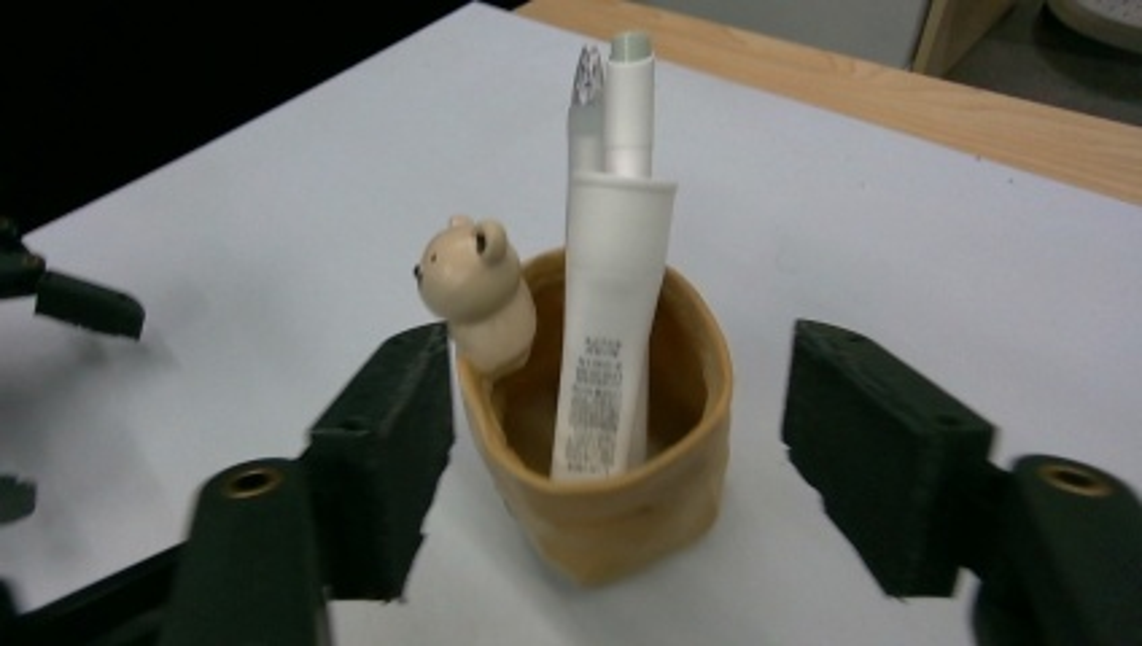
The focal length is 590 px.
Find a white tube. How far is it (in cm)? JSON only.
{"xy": [620, 208], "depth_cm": 14.0}
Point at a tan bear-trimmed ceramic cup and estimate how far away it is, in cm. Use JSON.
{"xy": [604, 526], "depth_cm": 13.8}
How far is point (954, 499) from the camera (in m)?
0.068
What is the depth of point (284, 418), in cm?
24.6
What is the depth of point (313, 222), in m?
0.334
